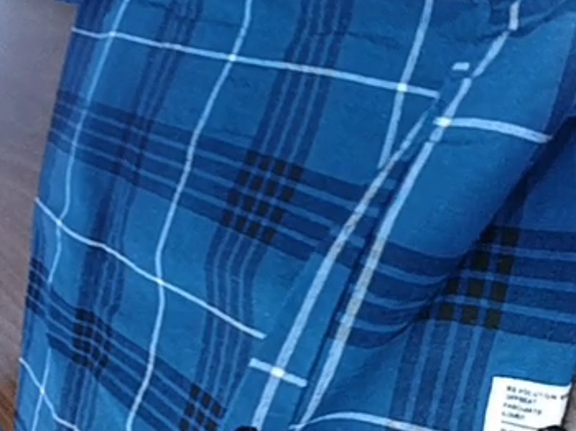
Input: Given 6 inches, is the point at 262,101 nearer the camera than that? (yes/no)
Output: No
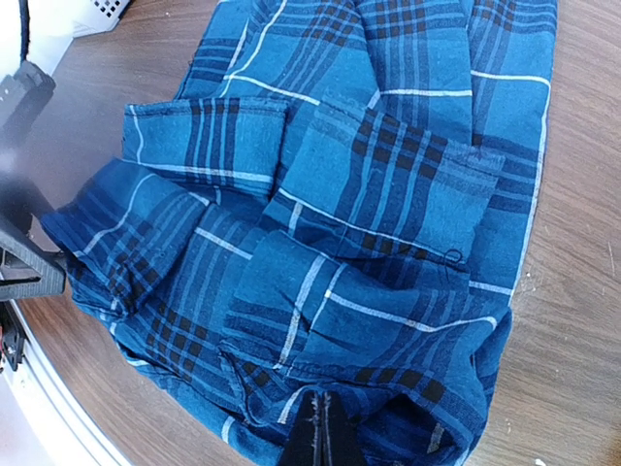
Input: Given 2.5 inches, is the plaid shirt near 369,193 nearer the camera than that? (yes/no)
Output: No
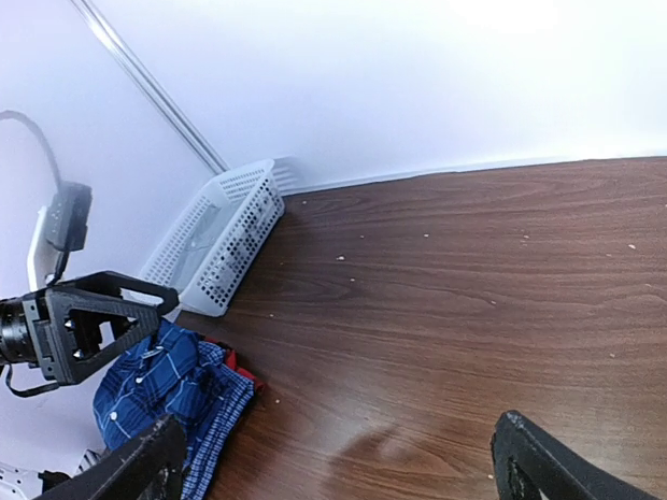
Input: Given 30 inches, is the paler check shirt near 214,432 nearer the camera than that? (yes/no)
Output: Yes
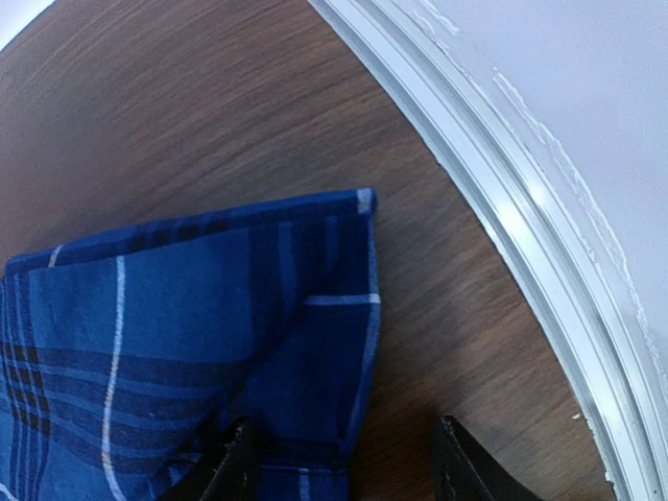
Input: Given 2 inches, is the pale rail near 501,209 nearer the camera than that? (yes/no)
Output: No
